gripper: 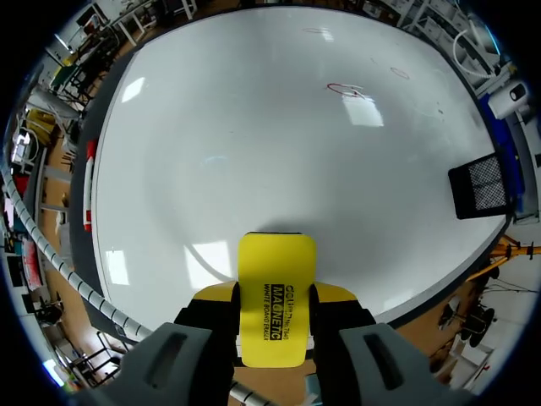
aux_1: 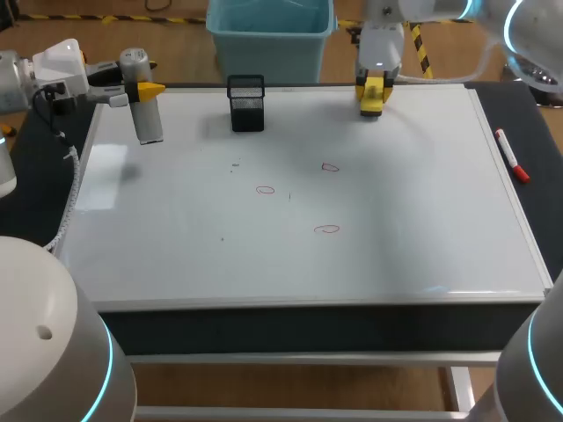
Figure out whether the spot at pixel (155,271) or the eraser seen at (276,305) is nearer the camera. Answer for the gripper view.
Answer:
The closer one is the eraser seen at (276,305).
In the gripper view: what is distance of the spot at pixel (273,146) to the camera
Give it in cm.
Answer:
Estimated at 15.7 centimeters.
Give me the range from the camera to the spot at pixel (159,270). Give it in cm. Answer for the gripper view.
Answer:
Roughly 14.5 centimeters from the viewpoint.
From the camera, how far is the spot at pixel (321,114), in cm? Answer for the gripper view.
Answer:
Maybe 16.1 centimeters.
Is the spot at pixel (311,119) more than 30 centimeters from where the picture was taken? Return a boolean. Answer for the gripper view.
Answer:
false
